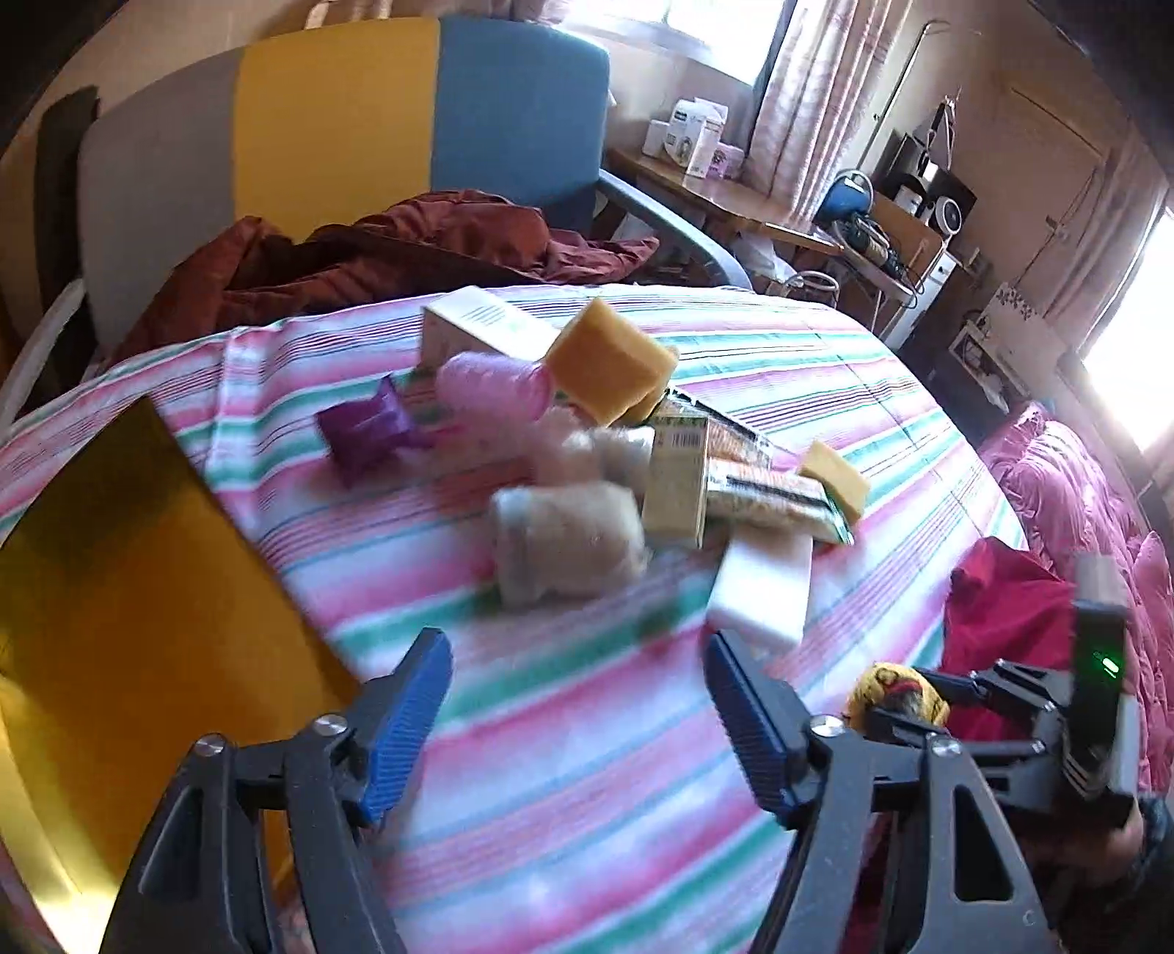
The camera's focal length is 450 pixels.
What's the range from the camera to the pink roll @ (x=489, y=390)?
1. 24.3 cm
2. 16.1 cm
1

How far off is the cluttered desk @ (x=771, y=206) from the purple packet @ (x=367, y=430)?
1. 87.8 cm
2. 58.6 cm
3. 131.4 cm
3

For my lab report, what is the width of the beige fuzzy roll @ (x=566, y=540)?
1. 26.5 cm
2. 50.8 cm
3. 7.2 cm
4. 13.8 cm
3

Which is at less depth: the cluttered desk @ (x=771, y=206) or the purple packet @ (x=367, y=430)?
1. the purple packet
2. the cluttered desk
1

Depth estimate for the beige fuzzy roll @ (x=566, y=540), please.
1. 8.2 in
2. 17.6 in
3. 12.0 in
1

